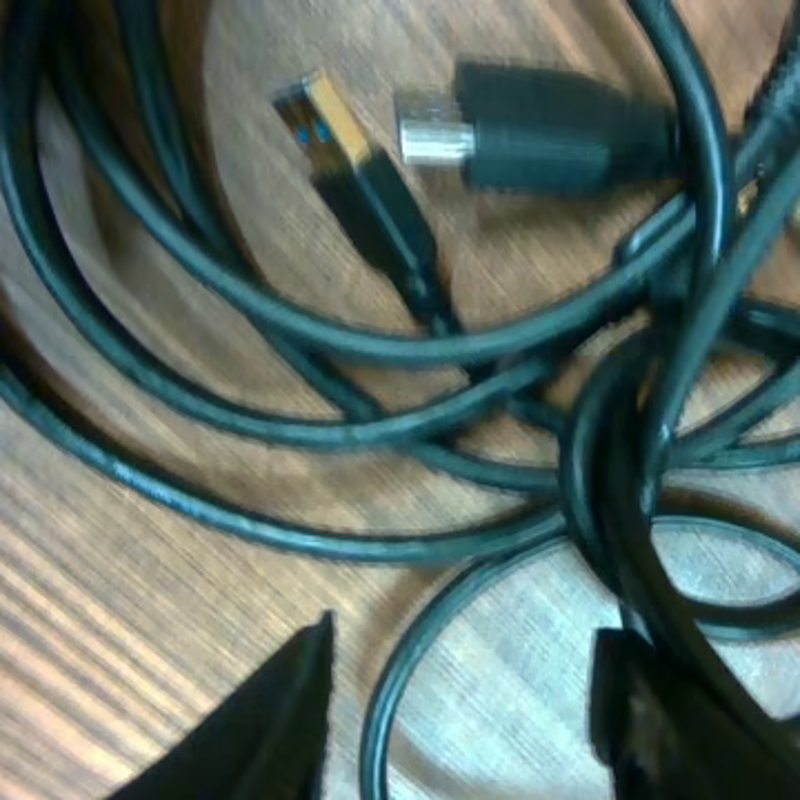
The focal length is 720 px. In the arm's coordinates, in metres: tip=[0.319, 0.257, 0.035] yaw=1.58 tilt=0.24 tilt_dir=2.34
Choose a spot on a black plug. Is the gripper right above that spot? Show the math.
Black plug: at (541, 132)
Spot straight below the gripper: (434, 530)
Gap right in the image: about 0.015 m
Gap up in the image: about 0.069 m
Image right, in the arm's axes = (cos(yaw), sin(yaw)) = (cos(1.58), sin(1.58)) = (-0.009, 1.000)
Image up, in the arm's axes = (-sin(yaw), cos(yaw)) = (-1.000, -0.009)
Move = gap right * image right + gap up * image up = 0.015 * (-0.009, 1.000) + 0.069 * (-1.000, -0.009) = (-0.069, 0.014) m
Goal = tip + move = (0.319, 0.257) + (-0.069, 0.014) = (0.250, 0.271) m
Distance to move = sqrt((-0.069)^2 + 0.014^2) = 0.070 m
Lined up (within 0.02 m)? 0.070 >= 0.02, so no
